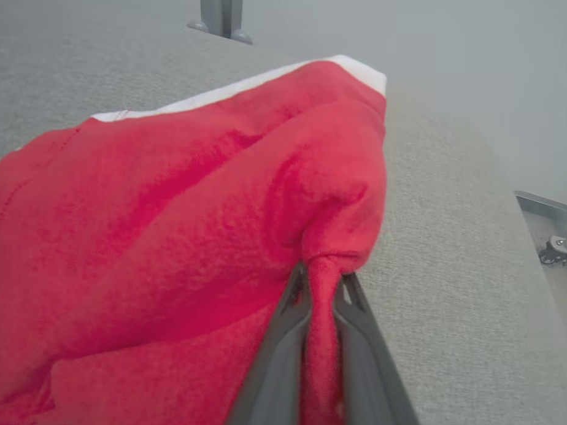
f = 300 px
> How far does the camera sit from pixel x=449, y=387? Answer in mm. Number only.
138
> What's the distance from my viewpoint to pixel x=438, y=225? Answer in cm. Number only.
20.8
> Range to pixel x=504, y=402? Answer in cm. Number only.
13.9
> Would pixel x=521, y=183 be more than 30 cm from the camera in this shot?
Yes.
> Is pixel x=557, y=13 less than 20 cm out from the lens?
No.
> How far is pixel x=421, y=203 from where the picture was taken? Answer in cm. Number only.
21.9
